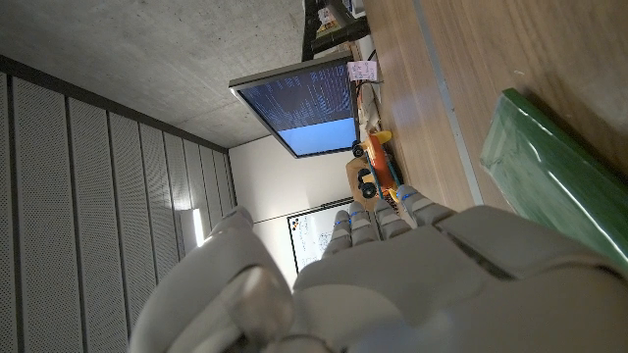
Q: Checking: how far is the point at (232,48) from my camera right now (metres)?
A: 1.27 metres, roughly.
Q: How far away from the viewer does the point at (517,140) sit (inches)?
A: It's roughly 6 inches from the lens.
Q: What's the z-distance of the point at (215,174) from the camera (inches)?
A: 88 inches, roughly.
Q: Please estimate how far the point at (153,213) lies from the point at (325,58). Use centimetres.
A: Roughly 157 centimetres in a straight line.
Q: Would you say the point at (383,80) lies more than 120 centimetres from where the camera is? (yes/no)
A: no
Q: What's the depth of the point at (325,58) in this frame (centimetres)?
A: 59 centimetres.
